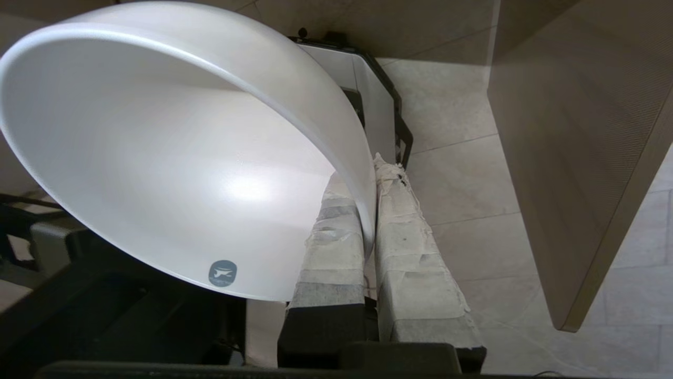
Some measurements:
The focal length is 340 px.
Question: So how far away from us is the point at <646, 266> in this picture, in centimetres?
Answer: Approx. 129.7 centimetres

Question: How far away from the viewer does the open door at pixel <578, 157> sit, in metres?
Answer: Approx. 0.356 metres

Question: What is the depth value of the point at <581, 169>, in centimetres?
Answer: Approx. 34.9 centimetres

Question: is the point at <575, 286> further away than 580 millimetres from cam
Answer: Nope

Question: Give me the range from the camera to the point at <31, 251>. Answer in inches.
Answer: Approx. 18.7 inches

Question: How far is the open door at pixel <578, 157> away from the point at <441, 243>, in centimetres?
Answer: Approx. 116.5 centimetres

